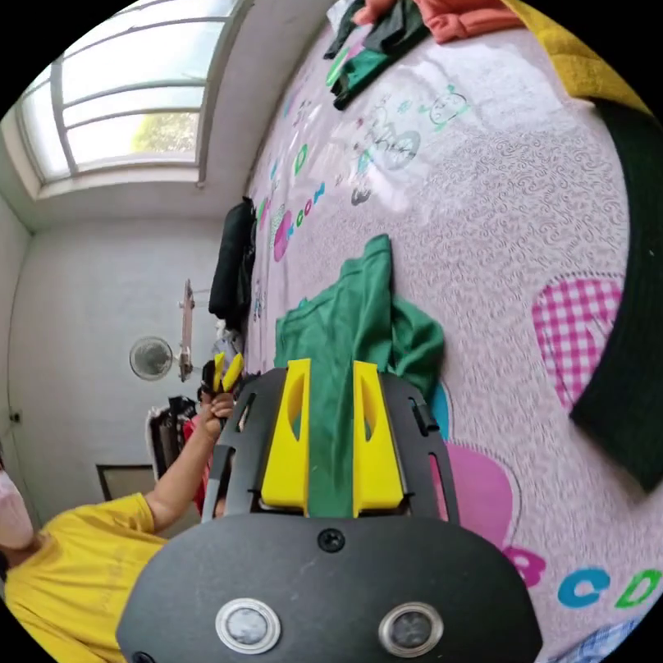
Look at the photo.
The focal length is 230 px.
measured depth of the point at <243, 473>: 5.8cm
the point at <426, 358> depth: 15.4cm
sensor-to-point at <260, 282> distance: 74.9cm
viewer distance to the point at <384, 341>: 19.1cm
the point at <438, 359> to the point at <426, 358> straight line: 1.5cm
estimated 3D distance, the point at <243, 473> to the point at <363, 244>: 25.6cm
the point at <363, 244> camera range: 25.9cm
